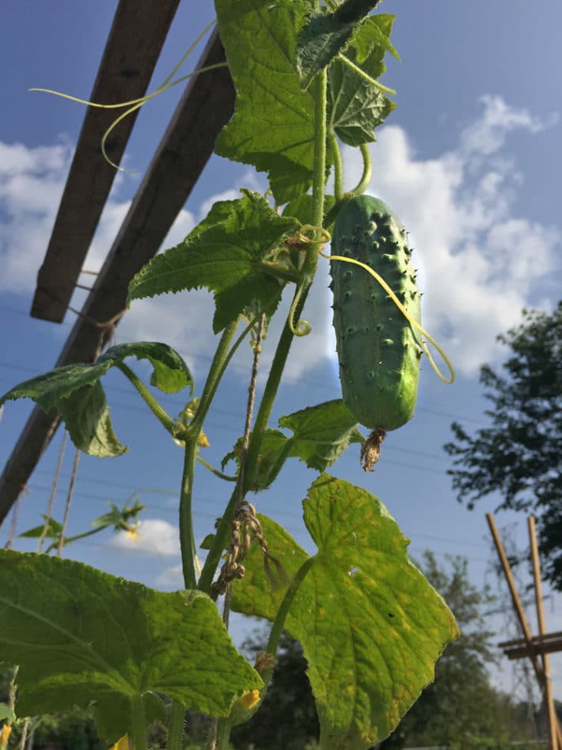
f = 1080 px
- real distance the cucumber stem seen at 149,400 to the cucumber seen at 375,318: 5.8 inches
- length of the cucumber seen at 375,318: 4.7 inches
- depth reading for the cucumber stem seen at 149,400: 22.1 inches
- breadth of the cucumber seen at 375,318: 1.5 inches
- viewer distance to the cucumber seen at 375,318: 18.5 inches
